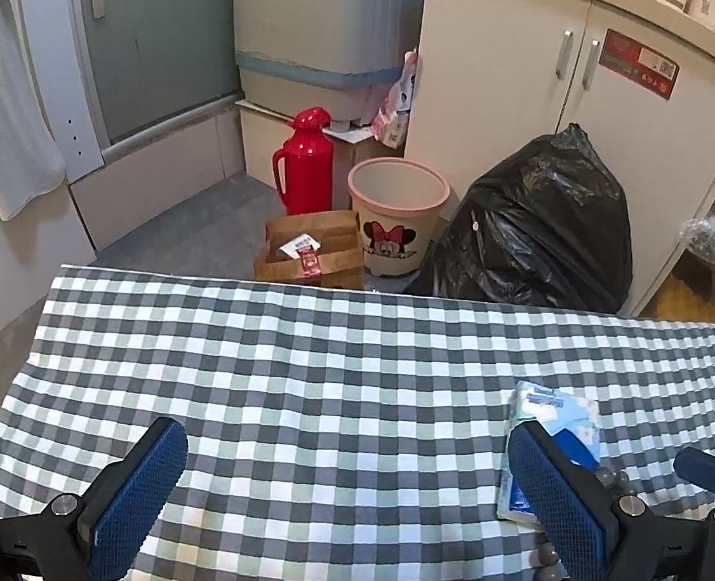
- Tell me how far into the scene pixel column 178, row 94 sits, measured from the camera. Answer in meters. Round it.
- 0.97 m
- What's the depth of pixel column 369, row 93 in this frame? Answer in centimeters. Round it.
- 89 cm
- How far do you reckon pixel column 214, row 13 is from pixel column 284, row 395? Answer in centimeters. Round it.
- 116 cm
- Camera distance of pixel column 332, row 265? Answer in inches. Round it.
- 26 in
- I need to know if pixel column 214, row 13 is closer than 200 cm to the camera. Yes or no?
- Yes
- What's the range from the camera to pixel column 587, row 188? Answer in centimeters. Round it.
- 59 cm
